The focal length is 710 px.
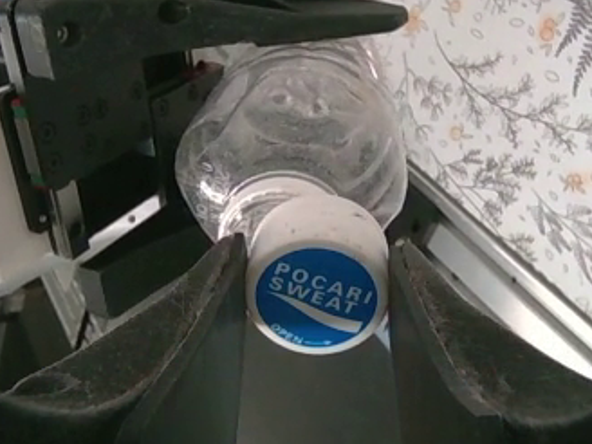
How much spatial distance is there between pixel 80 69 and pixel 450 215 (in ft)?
1.109

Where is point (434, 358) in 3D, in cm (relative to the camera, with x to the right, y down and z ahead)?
(1.6, 1.6, 8.4)

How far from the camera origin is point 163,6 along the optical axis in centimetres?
21.3

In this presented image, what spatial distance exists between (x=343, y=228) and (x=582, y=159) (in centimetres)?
31.7

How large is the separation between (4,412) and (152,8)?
19.4 cm

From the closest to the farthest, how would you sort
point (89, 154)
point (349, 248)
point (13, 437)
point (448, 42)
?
point (13, 437) < point (349, 248) < point (89, 154) < point (448, 42)

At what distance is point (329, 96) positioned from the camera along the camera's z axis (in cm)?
20.5

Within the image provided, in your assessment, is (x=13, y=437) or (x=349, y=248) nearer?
(x=13, y=437)

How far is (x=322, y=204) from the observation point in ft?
0.506

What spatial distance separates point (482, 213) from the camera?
478mm

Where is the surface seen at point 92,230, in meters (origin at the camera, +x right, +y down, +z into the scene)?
(-0.071, 0.002, 0.253)

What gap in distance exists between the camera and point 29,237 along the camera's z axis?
9.48 inches

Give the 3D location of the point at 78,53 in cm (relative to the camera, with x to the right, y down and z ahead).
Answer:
(-6.5, -5.1, 21.2)

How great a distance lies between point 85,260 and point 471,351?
0.189 meters

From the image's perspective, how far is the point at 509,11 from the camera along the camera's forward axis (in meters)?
0.449

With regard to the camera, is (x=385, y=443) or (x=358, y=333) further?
(x=358, y=333)

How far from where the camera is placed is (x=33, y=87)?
0.220 metres

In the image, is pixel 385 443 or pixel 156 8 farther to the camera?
pixel 156 8

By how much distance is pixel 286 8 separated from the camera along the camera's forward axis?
0.740 ft

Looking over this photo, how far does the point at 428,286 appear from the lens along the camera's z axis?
12.0 cm

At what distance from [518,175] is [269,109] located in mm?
295

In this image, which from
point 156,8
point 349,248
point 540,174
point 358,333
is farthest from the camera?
point 540,174

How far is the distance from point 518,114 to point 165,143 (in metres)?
0.275
